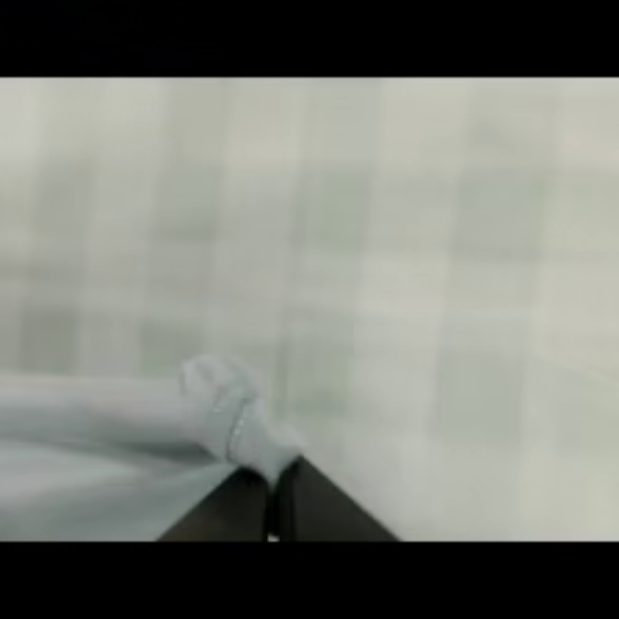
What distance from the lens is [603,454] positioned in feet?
0.87

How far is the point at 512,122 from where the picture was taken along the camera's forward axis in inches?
10.59

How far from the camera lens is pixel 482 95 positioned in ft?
0.89

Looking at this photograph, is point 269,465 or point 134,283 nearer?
point 269,465

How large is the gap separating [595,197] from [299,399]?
0.507 feet

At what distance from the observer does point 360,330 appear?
0.30 metres

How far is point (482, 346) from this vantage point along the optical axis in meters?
0.28

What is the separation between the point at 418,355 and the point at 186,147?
153 millimetres

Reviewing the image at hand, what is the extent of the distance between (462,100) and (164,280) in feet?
0.54

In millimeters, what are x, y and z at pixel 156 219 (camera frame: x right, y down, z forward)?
(-58, -64, 324)

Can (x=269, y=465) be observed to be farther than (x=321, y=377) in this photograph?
No

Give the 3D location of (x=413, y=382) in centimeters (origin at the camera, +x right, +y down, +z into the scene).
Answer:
(6.6, 1.8, 29.1)

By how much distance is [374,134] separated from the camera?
11.41 inches

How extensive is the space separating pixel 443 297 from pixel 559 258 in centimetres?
4.9

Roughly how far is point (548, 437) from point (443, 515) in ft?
0.19

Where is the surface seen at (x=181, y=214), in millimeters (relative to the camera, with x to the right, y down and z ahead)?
(-44, -66, 321)

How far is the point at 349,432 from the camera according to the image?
30.2 cm

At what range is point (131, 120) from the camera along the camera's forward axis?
12.74 inches

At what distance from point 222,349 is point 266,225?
0.215ft

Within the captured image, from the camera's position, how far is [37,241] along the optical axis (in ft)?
1.12

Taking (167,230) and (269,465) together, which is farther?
(167,230)
